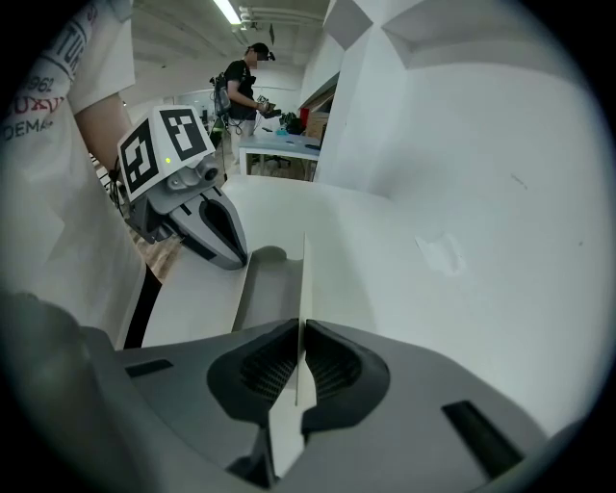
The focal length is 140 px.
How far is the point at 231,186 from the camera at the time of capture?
37.0 cm

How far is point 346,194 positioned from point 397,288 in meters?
0.341

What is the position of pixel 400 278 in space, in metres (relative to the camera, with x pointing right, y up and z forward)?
(0.185, -0.062, 0.253)

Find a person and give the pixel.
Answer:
(243,83)

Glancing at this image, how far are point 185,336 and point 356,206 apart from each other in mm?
470

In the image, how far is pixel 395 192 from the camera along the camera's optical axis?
1.642 ft

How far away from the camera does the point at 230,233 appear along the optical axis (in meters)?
0.179

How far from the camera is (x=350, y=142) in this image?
55.5 centimetres

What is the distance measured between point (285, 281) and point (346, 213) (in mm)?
256

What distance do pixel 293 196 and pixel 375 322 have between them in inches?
13.42

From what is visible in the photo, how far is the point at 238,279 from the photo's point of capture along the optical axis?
0.643 feet

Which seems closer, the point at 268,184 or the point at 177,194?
the point at 177,194

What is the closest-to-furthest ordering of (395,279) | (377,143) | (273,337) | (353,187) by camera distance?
(273,337)
(395,279)
(377,143)
(353,187)

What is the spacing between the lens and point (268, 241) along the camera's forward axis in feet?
0.845

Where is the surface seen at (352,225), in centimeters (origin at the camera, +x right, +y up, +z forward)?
(11.1, 5.1, 33.9)

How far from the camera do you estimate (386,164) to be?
53.5 cm

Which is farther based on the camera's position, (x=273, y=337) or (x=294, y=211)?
(x=294, y=211)

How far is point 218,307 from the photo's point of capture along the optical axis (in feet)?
0.538
